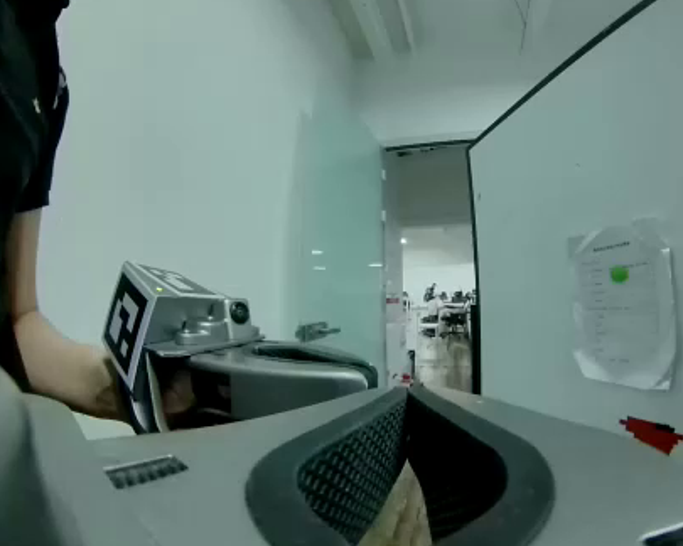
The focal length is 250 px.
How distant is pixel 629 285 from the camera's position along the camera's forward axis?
0.810 ft

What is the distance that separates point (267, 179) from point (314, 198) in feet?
0.804

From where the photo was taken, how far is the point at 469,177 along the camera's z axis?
29.62 inches

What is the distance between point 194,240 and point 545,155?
3.634ft

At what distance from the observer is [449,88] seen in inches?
67.60

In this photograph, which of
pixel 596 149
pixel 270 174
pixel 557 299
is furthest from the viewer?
pixel 270 174

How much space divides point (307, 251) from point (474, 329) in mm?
799

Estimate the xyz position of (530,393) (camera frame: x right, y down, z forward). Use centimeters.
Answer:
(43.3, 30.7, 47.2)

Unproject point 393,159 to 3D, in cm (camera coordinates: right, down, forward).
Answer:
(44.5, -105.1, 217.3)

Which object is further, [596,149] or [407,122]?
[407,122]

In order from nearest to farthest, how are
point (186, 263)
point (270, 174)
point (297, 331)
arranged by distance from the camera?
point (186, 263)
point (297, 331)
point (270, 174)

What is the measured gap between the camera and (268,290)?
116.3cm

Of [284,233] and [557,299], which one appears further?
[284,233]

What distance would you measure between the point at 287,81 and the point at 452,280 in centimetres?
271.3

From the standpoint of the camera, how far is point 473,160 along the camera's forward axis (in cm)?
72.5

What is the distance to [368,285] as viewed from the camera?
166.6 cm

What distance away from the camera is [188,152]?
0.858 metres

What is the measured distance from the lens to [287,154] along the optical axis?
1289mm

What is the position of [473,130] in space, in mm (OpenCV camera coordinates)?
(973, -1125, 1614)

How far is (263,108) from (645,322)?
154.8cm

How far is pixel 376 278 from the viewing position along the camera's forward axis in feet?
5.828

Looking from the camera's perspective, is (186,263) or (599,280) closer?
(599,280)

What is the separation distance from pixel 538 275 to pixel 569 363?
209 millimetres
